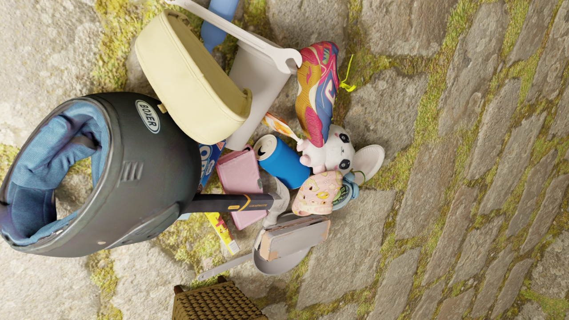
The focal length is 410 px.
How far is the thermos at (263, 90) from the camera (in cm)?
83.3
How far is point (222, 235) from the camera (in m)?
0.956
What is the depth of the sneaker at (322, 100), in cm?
88.2
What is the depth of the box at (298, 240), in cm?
104.6
